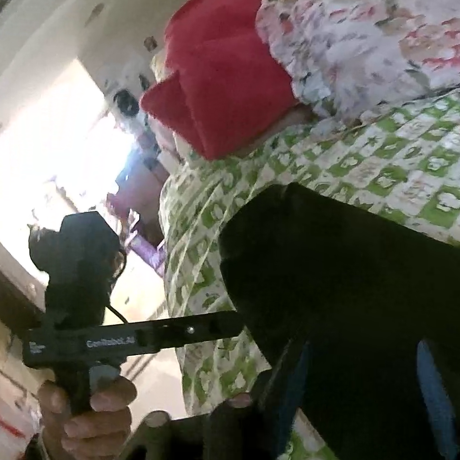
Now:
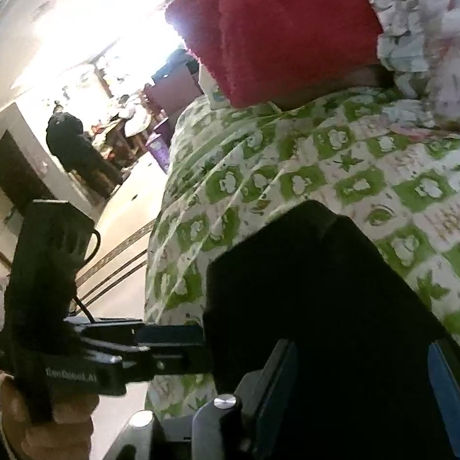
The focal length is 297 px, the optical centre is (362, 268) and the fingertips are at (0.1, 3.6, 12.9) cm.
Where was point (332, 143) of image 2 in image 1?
[282, 162]
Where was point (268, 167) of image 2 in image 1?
[243, 192]
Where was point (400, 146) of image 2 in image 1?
[326, 147]
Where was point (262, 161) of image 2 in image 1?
[237, 190]
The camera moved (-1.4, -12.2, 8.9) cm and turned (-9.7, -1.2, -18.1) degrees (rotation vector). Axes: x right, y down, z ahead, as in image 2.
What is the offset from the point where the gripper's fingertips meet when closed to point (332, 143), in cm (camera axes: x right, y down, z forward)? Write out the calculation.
Same point in image 1: (282, 162)
Lens distortion: too large to triangulate
Estimated depth ≈ 29.5 cm
Right of the camera ≈ -3.1 cm
Down from the camera ≈ -13.4 cm
From the fingertips = (right, down, depth) − fingertips = (-3.1, -13.4, 29.5) − (0.1, 3.6, 12.9) = (-3.2, -17.0, 16.6) cm
Is that point where the fingertips would close? no
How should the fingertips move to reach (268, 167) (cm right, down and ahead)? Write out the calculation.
Same point in image 1: (243, 192)
Lens distortion: too large to triangulate
Estimated depth ≈ 29.6 cm
Right of the camera ≈ -10.1 cm
Down from the camera ≈ -11.0 cm
From the fingertips = (right, down, depth) − fingertips = (-10.1, -11.0, 29.6) − (0.1, 3.6, 12.9) = (-10.2, -14.6, 16.7) cm
Is that point where the fingertips would close? no
